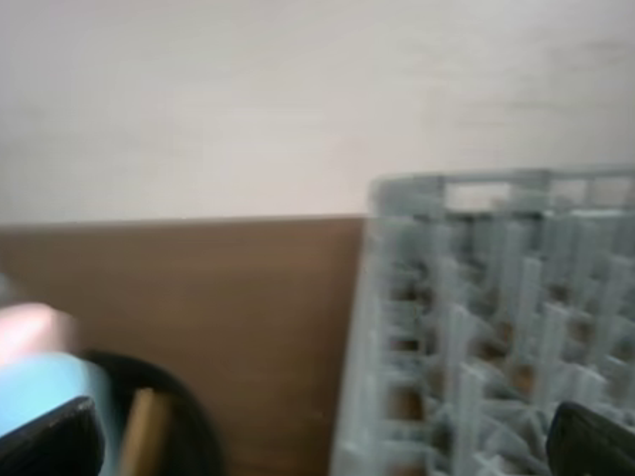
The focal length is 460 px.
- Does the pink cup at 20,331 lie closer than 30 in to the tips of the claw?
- yes
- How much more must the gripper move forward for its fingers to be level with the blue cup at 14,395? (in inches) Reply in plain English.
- Roughly 5.2 in.
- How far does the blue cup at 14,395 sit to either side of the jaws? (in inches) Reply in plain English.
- My estimate is 6.9 in left.
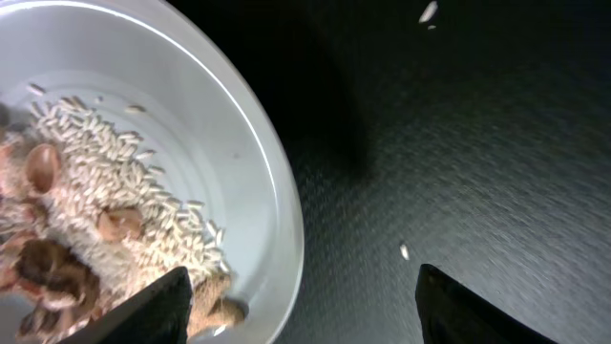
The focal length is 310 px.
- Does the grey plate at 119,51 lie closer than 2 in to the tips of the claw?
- no
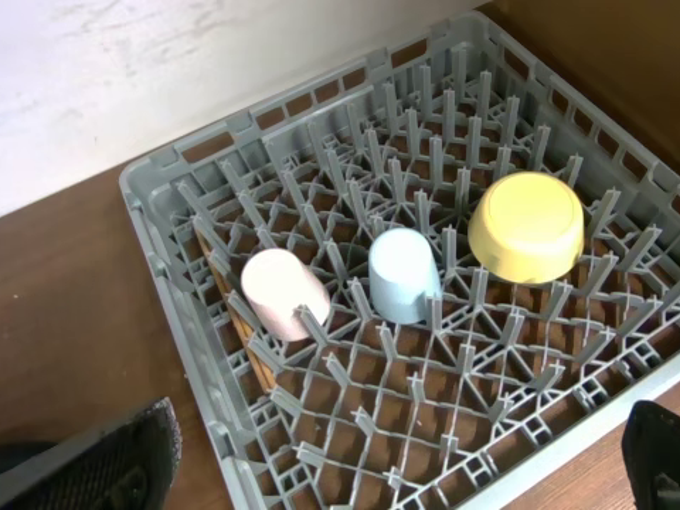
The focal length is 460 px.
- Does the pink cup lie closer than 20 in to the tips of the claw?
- yes
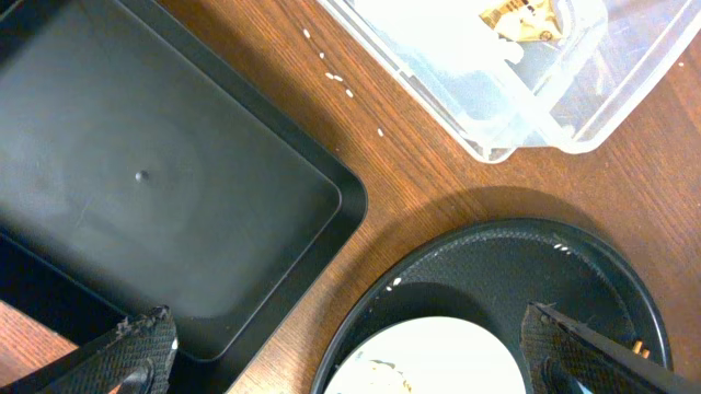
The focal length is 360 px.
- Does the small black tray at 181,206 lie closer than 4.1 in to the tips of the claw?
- no
